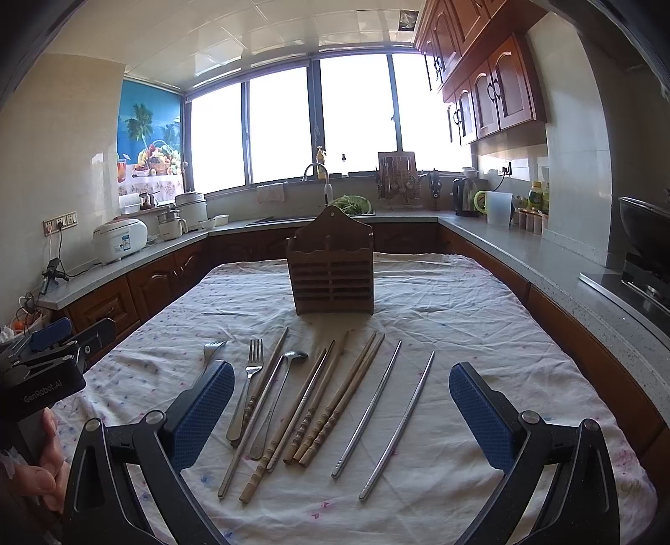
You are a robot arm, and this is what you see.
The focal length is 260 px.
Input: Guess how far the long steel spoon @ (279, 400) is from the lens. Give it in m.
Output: About 0.265 meters
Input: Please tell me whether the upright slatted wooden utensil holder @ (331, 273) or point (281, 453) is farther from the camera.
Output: The upright slatted wooden utensil holder @ (331, 273)
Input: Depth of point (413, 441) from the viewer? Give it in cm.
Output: About 20.2 centimeters
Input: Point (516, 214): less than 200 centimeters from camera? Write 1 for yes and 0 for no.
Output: 1
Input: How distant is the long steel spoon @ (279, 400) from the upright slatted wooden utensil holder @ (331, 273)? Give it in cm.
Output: About 23.1 centimeters
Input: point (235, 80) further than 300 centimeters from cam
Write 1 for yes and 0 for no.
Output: 0
